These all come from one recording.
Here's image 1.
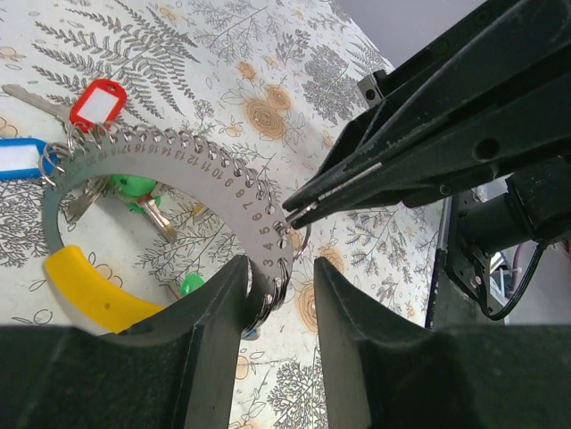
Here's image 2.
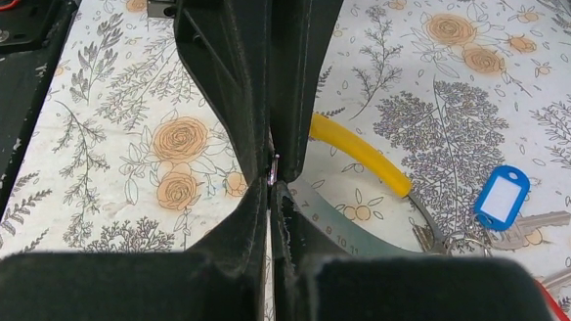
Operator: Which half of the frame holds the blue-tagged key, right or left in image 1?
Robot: Left
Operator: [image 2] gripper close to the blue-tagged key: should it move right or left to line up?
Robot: Right
